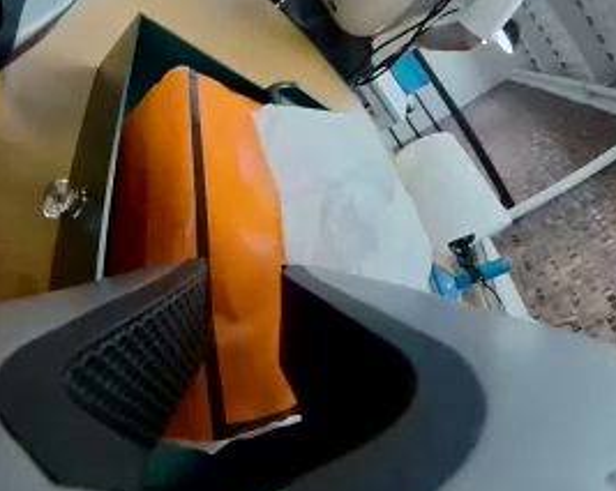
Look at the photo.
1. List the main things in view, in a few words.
Gripper jaws, dark green box, orange item, white sheet, clear knob, cables
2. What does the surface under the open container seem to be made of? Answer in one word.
Wood
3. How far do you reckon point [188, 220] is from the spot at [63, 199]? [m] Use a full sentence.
The distance separating point [188, 220] and the spot at [63, 199] is roughly 0.063 m.
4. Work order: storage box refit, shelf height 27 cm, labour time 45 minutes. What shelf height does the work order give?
The work order gives a shelf height of 27 cm.
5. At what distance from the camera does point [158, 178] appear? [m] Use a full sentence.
Relative to the camera, point [158, 178] sits at a depth of 0.118 m.
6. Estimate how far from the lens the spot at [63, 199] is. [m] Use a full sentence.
The distance from the camera to the spot at [63, 199] is 0.125 m.
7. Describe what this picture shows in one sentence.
A gripper reaches toward an orange item with a dark stripe that lies in an open dark green box, with a crumpled white sheet beside it.
